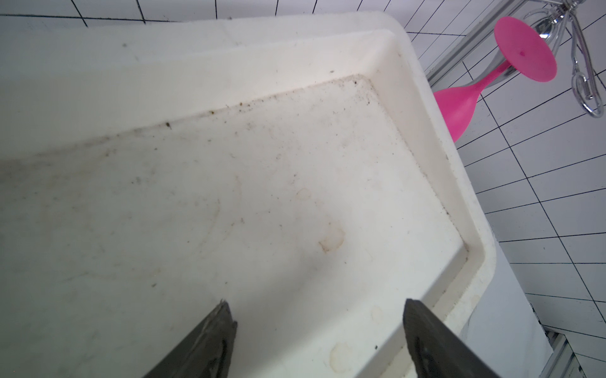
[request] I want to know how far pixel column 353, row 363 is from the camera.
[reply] The camera is 0.109 m from pixel column 353, row 363.
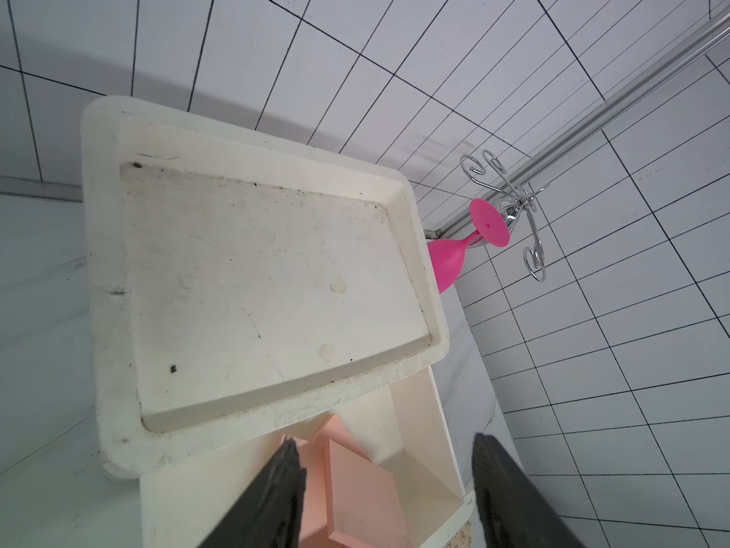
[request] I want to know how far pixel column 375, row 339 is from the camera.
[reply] The camera is 0.272 m from pixel column 375, row 339.
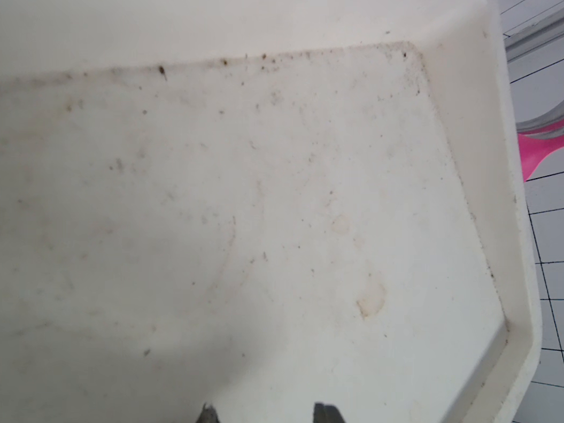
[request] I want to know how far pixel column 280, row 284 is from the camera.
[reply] The camera is 0.118 m from pixel column 280, row 284.
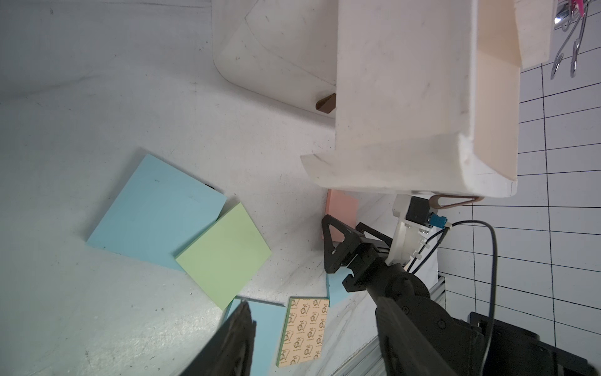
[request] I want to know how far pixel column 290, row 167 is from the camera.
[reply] The camera is 0.293 m from pixel column 290, row 167.
